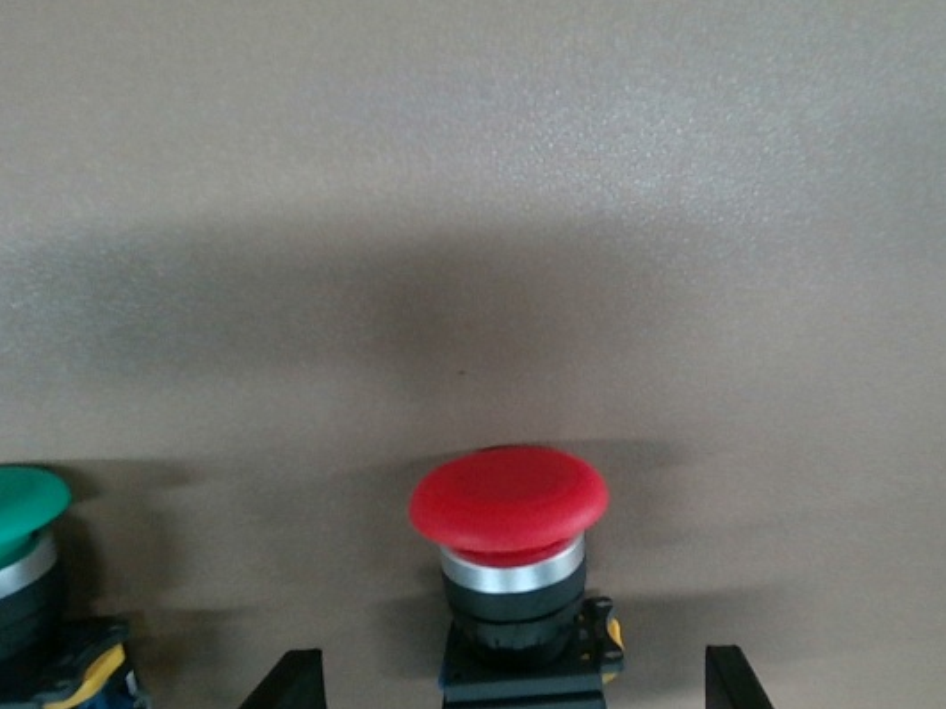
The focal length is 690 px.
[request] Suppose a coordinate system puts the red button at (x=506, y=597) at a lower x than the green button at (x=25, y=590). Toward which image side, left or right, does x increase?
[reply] left
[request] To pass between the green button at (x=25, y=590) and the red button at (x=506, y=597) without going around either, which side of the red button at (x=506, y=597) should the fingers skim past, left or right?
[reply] left
